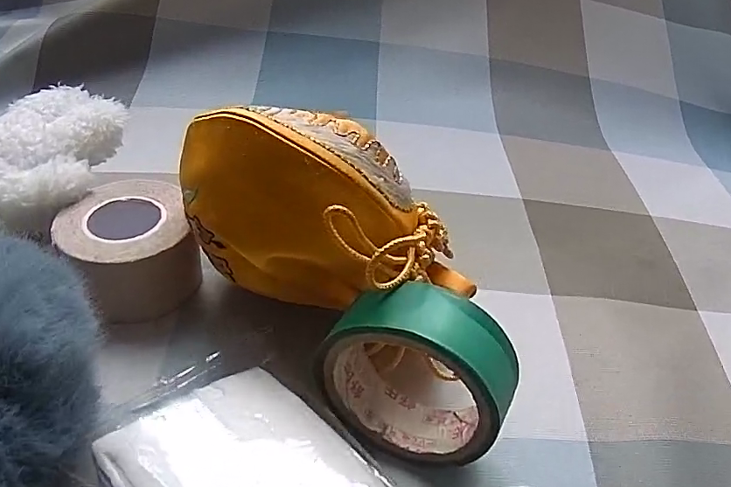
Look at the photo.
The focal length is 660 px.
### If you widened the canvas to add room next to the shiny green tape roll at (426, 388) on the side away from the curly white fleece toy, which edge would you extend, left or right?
Right

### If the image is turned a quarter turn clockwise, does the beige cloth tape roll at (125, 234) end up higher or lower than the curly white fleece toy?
Lower

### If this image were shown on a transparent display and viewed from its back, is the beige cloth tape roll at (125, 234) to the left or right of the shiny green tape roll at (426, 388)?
Right

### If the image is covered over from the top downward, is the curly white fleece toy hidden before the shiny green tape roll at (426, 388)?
Yes

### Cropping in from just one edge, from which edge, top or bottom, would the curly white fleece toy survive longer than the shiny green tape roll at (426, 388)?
Bottom

